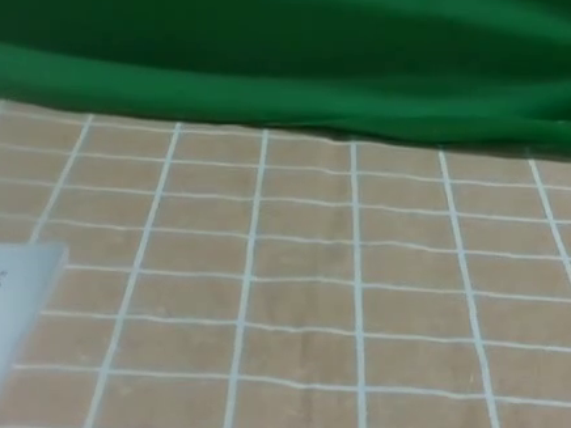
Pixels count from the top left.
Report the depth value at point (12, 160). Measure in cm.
56.3 cm
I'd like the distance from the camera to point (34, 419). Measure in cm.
38.9 cm
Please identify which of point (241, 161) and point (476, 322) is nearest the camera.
point (476, 322)
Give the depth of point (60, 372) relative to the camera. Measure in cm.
41.4 cm
